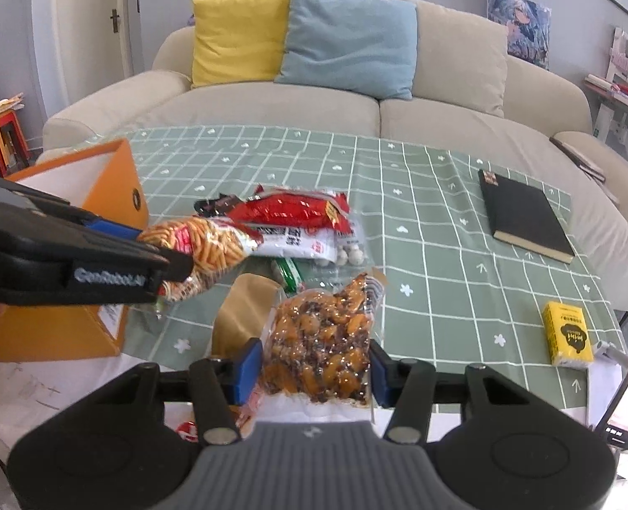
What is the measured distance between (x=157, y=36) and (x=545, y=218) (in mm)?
1742

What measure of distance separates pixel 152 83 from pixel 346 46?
68.8cm

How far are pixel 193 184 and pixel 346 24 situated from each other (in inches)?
30.08

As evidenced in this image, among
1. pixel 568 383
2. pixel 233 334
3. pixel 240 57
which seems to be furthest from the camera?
pixel 240 57

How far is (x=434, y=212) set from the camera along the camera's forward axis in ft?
1.298

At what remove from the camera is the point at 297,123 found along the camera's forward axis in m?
0.639

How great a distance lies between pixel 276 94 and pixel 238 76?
28.1cm

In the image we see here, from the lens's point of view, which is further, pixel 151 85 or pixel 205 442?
pixel 151 85

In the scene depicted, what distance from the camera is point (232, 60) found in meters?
0.928

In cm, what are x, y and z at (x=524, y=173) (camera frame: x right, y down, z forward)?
(45.1, -18.2, 54.9)

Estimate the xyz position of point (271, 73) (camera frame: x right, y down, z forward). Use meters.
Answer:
(-0.142, -0.622, 0.941)

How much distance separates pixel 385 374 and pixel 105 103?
1.068 meters

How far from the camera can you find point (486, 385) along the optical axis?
0.075 meters

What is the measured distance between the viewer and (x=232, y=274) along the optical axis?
0.300m

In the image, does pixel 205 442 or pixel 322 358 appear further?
pixel 322 358

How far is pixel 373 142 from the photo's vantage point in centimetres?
58.3

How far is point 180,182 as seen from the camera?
0.442m

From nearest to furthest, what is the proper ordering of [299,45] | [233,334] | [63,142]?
[233,334], [63,142], [299,45]

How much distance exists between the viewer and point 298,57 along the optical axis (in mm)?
859

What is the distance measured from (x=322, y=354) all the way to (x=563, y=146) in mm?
1075

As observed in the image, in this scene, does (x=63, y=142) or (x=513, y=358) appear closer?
(x=513, y=358)

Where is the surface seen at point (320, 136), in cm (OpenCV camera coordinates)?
(1.3, -23.3, 59.0)

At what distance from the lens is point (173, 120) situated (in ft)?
2.194
